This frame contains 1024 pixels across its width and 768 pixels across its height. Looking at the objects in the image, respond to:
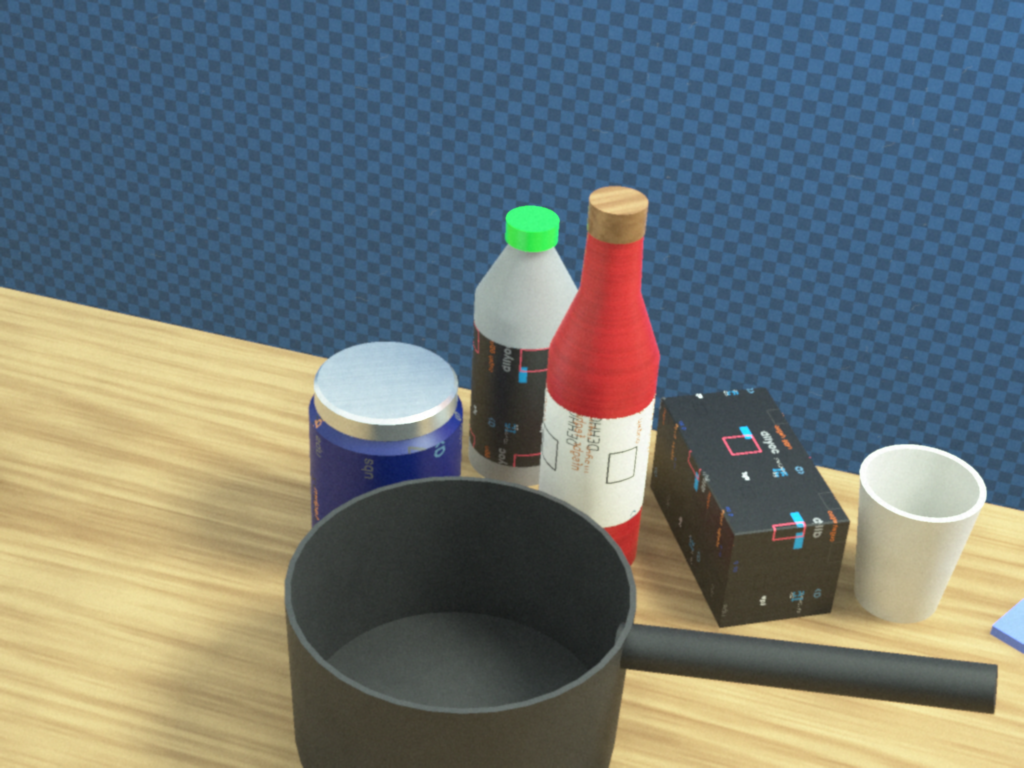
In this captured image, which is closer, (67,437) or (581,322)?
(581,322)

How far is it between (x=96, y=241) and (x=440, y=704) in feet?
2.816

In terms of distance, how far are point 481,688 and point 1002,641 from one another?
29.6 centimetres

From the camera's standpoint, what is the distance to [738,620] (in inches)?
36.19

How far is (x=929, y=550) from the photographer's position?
891 mm

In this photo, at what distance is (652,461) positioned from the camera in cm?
104.4

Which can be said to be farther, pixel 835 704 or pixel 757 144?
pixel 757 144

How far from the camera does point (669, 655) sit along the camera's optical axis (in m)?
0.767

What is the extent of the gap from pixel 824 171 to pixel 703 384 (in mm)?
236

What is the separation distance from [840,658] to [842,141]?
643mm

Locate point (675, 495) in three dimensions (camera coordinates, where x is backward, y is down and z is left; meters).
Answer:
(-0.973, 0.066, -0.096)

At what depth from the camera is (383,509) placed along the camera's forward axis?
861 millimetres

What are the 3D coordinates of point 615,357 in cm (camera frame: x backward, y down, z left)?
(-86.5, -1.4, -5.4)

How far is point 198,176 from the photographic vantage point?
1498 mm

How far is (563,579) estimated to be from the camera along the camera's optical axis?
2.871 ft

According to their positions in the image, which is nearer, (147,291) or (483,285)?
(483,285)

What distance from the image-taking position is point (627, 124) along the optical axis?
1.342 meters
